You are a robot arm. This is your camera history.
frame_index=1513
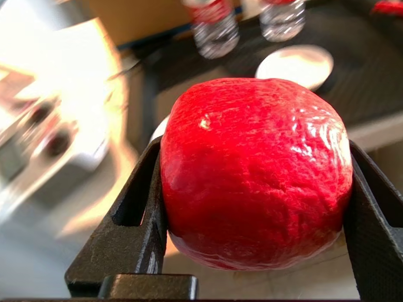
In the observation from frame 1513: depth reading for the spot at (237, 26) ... 52.3 cm
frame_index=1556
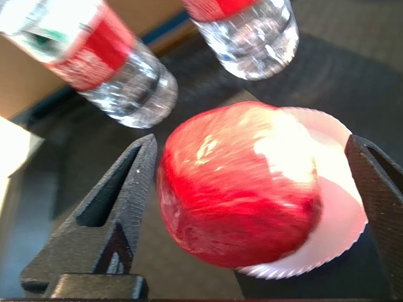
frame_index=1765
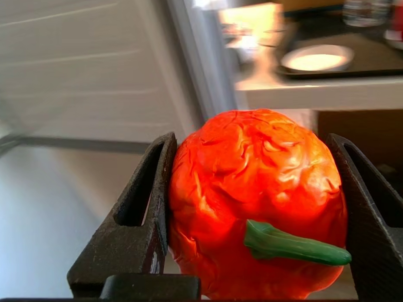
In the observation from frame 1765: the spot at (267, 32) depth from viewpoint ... 67.8 cm
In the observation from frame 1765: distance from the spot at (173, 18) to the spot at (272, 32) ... 45.6 cm
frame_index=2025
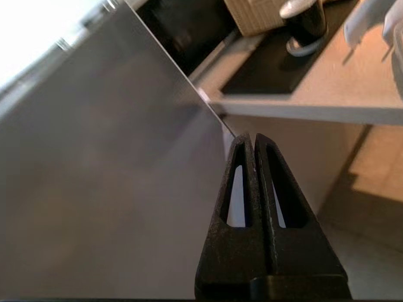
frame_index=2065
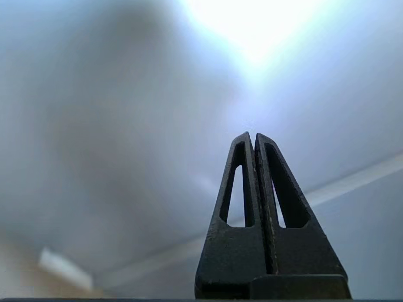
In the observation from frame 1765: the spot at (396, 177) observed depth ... 112.2 cm
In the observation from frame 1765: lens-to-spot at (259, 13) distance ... 80.8 cm
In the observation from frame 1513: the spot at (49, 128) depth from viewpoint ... 40.6 cm
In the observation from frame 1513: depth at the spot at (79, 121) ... 41.0 cm
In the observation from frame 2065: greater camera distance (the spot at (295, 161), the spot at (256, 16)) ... The spot at (295, 161)
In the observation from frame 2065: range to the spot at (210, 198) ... 36.7 cm
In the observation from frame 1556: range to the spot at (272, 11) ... 19.4 cm
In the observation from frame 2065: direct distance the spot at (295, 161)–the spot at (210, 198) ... 12.1 cm
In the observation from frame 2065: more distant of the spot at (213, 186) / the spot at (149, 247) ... The spot at (149, 247)
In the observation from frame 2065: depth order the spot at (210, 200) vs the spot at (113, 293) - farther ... The spot at (113, 293)
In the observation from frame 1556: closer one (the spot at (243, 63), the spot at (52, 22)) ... The spot at (52, 22)
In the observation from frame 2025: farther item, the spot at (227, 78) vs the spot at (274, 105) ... The spot at (227, 78)
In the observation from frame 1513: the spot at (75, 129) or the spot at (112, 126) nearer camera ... The spot at (75, 129)
